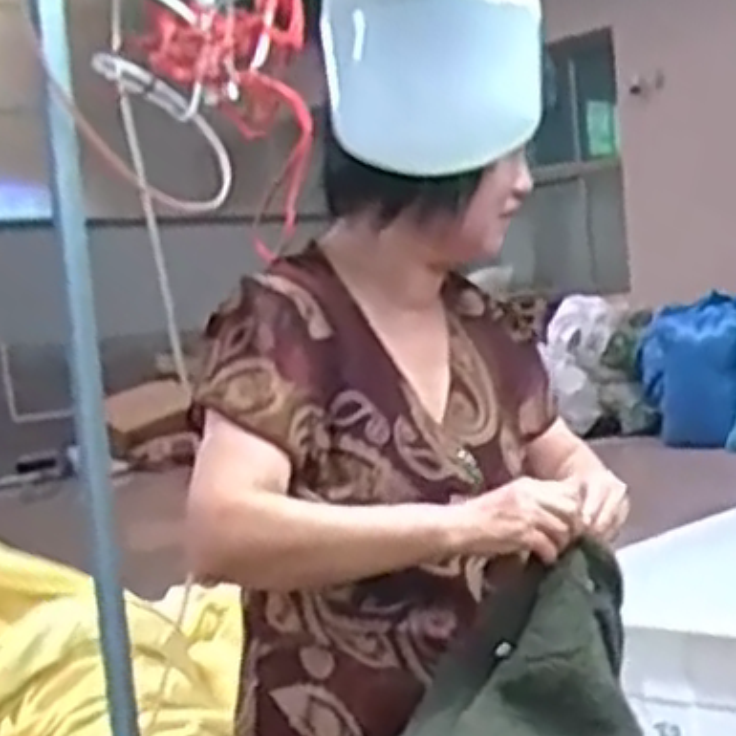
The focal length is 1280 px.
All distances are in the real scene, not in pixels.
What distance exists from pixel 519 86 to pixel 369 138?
8.8cm

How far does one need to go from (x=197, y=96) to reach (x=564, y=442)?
50.4 cm

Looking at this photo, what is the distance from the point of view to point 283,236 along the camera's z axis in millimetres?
1205

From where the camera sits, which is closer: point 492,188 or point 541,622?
point 541,622

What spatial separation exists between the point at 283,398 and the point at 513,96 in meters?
0.467

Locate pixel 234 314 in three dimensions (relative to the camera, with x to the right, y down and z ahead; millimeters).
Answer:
(-119, -47, 1187)

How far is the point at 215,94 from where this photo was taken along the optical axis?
1.320 metres

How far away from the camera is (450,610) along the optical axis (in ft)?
3.874

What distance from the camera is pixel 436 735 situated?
104.2 centimetres

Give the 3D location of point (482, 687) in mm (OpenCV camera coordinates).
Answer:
(97, 271, 1069)

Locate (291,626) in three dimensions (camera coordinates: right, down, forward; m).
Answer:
(-0.071, 0.243, 1.205)

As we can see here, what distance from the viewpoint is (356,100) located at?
2.359ft

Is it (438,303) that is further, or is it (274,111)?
(274,111)

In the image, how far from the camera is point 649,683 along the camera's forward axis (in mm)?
1739

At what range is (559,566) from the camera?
3.514ft

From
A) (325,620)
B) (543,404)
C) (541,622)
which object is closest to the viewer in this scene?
(541,622)

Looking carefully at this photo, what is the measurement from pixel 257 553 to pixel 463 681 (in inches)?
8.23

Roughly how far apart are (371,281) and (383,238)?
0.043 m

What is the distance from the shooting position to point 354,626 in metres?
1.167

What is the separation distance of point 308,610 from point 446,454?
7.56 inches

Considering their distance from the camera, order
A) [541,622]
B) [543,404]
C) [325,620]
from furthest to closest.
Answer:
[543,404], [325,620], [541,622]

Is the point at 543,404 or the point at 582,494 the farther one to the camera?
the point at 543,404

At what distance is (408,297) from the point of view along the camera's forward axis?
1.247 metres
